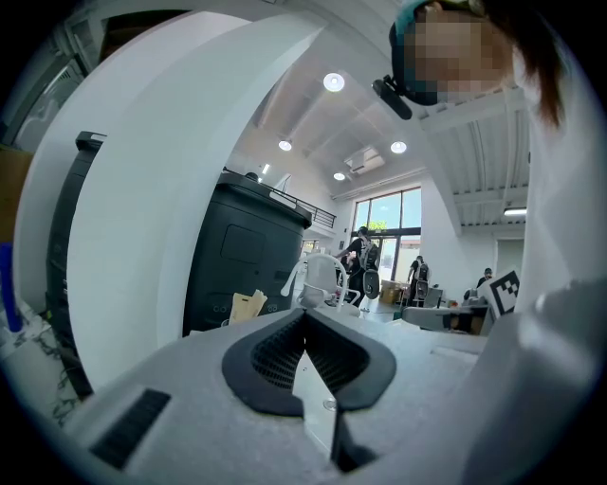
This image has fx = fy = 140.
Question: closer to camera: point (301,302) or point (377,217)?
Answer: point (301,302)

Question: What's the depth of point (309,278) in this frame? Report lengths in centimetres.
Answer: roughly 134 cm

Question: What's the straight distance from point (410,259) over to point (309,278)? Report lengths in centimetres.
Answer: roughly 480 cm

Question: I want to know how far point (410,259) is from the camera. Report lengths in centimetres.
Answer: roughly 436 cm

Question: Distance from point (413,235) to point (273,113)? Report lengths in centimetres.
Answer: roughly 656 cm

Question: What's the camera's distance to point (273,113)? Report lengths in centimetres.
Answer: roughly 401 cm

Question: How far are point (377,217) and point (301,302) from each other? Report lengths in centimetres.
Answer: roughly 566 cm

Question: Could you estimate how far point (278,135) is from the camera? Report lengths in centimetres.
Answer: roughly 501 cm

